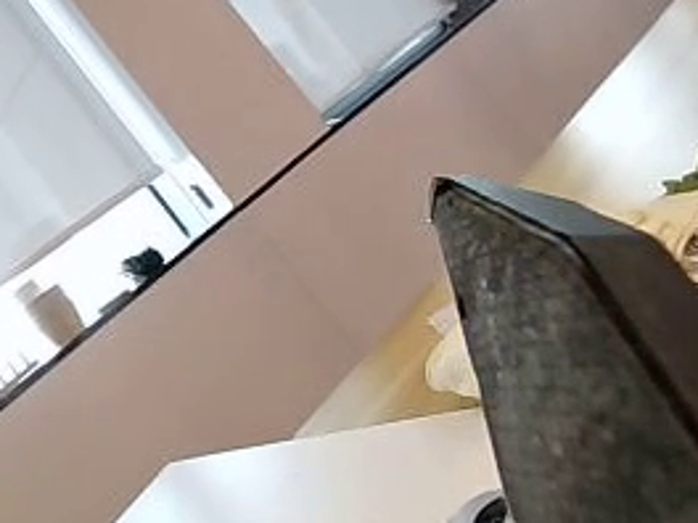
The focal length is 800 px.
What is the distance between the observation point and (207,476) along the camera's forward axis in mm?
1012

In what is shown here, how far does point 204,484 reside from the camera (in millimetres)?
982

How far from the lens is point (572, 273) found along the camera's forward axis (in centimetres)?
7.5

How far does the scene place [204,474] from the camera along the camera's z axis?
1.021 m

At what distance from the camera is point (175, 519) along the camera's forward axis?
0.952m
